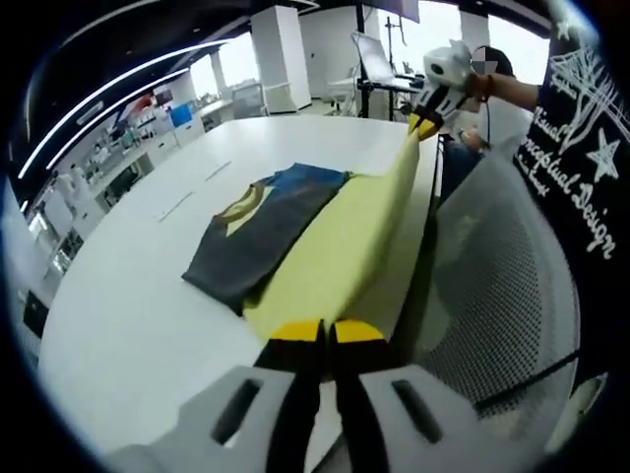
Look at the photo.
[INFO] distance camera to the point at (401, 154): 231 millimetres.
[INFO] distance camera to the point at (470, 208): 223 millimetres.
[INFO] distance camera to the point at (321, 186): 410 millimetres.
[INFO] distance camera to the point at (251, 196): 423 millimetres.
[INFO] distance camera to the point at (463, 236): 219 millimetres.
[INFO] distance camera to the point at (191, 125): 1903 millimetres.
